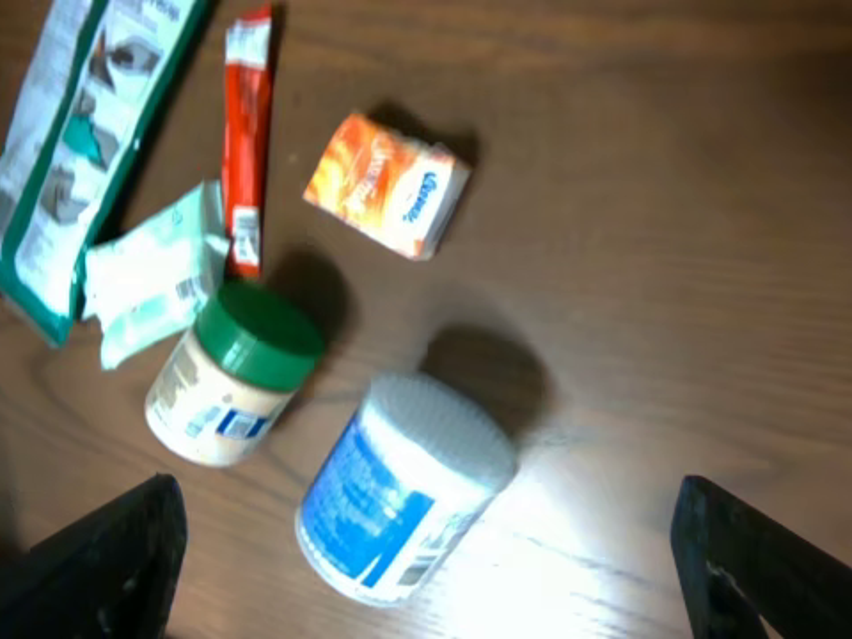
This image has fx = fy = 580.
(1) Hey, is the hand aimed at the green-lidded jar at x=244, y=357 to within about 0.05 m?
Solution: no
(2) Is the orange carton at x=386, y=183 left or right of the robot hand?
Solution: left
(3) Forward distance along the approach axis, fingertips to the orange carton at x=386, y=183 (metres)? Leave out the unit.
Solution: 0.21
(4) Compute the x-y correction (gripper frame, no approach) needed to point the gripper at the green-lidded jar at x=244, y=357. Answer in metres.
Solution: left: 0.09, then down: 0.06
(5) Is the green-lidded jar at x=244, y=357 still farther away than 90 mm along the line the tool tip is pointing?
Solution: yes
